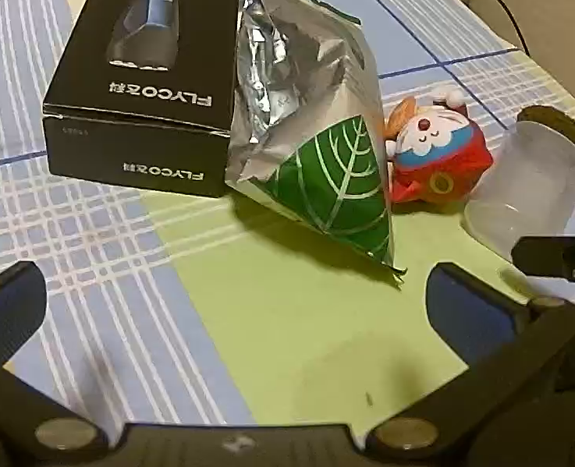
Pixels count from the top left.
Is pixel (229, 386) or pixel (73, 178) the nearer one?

Pixel (229, 386)

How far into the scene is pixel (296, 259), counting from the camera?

25.2 cm

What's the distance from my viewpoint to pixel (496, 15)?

92.9 cm

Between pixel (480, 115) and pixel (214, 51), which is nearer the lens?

Pixel (214, 51)

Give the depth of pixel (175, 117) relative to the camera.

22.8 cm

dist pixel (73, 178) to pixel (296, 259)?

10.6 cm

